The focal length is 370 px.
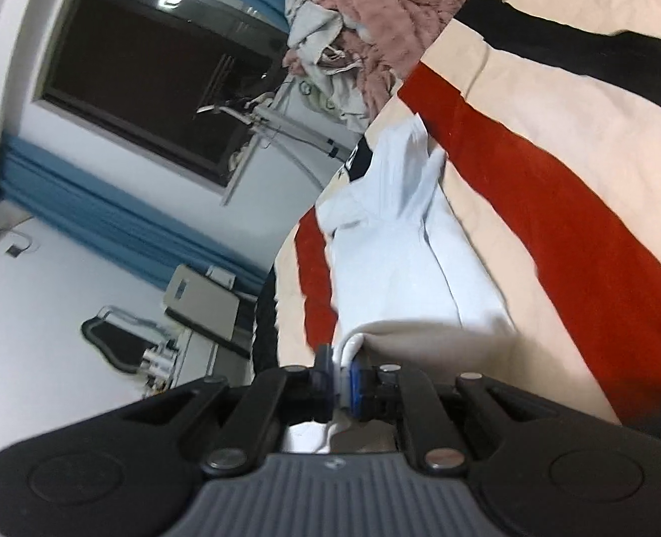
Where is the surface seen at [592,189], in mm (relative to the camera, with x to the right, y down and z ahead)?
(222, -66, 255)

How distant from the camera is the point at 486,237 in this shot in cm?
35.7

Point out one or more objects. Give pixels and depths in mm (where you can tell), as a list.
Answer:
- white garment (400, 232): 488 mm
- dark window (155, 77)

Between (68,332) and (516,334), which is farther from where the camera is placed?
(68,332)

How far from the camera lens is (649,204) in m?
0.199

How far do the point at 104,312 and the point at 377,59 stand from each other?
1950 millimetres

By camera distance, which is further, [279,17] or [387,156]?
[279,17]

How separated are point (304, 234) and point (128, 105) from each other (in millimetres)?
1713

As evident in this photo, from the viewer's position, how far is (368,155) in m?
0.715

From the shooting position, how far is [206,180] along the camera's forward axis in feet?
6.697

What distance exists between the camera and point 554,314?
254mm

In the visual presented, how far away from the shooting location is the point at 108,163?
6.311ft

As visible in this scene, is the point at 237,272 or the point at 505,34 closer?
the point at 505,34

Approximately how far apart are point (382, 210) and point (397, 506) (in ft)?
1.692

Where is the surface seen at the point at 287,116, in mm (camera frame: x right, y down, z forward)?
(-213, -739, 1704)

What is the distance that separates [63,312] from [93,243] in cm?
53.2

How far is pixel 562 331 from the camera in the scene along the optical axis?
9.57 inches

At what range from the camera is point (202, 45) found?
1.675 meters
